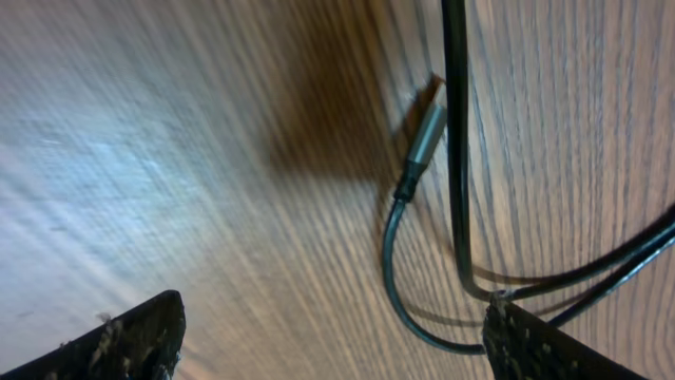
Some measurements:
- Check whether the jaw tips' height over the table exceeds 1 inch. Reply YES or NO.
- YES
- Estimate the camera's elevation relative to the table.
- 4.6 inches
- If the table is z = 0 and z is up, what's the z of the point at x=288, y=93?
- 0.0 inches
